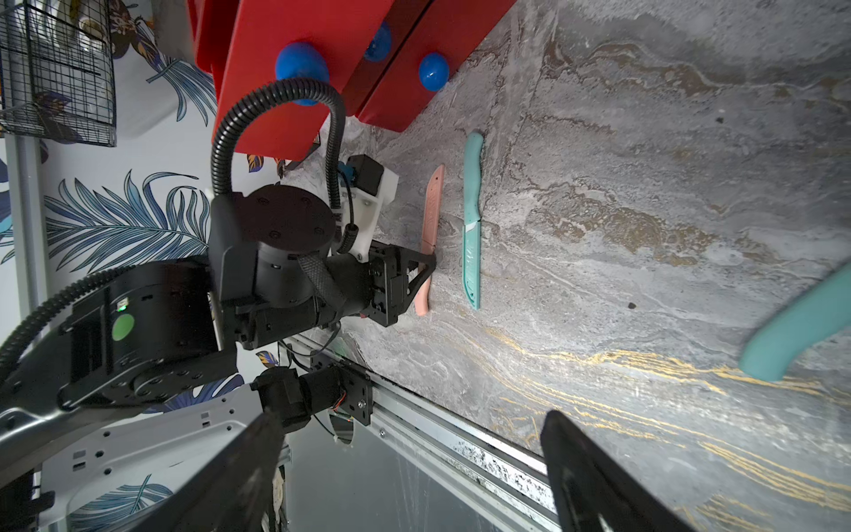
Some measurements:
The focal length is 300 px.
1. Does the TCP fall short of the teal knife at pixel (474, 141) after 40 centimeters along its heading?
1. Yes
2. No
2
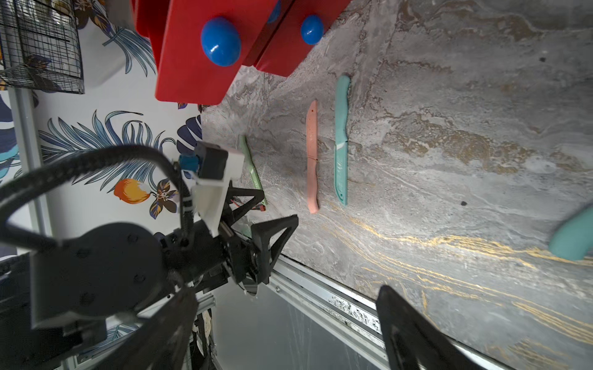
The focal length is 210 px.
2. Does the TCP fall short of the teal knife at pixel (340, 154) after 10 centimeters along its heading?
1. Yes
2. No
1
